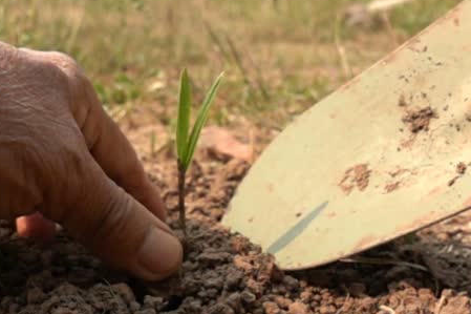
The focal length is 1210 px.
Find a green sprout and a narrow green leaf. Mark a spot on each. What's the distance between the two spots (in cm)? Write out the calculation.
Green sprout: pixel (188, 139), depth ≈ 53.6 cm
Narrow green leaf: pixel (184, 116), depth ≈ 53.1 cm
Gap in the image plane ≈ 1.0 cm
Depth gap = 53.6 - 53.1 = 0.5 cm
Straight-line distance = √(gap in the image plane² + depth gap²) = √(1.0² + 0.5²) = 1.1 cm
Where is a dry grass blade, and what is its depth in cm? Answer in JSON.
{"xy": [384, 262], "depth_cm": 51.8}
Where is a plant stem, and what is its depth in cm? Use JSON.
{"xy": [182, 197], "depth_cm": 53.6}
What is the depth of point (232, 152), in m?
0.675
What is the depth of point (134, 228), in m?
0.496
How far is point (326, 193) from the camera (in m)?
0.540
